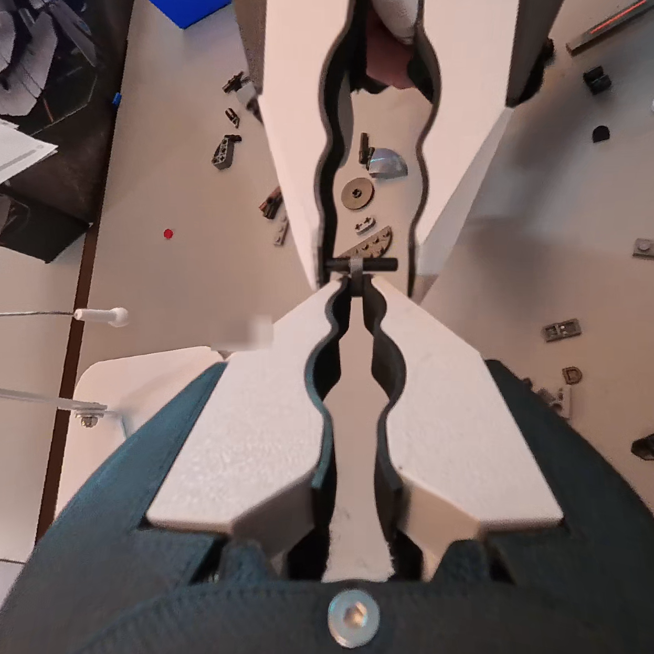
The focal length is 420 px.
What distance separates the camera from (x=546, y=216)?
22.7 cm

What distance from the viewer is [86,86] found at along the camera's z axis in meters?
0.446

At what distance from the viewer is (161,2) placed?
41.5 centimetres

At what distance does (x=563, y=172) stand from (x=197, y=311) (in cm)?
27.1

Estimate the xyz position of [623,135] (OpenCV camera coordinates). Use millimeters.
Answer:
(162, -104, 217)

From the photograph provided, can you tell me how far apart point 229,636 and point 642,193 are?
25.7cm

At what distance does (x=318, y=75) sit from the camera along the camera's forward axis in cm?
12.3

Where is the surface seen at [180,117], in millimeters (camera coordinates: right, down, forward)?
(-137, -200, 413)

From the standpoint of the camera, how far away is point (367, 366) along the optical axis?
10.21 inches

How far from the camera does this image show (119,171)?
1.444ft

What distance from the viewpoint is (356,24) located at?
0.121 meters

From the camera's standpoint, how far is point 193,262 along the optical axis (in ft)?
1.170

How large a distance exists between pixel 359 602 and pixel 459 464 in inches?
1.11

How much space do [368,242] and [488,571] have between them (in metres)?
0.239

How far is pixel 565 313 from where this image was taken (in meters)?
0.211

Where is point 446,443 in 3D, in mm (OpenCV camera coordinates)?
(22, 21, 74)
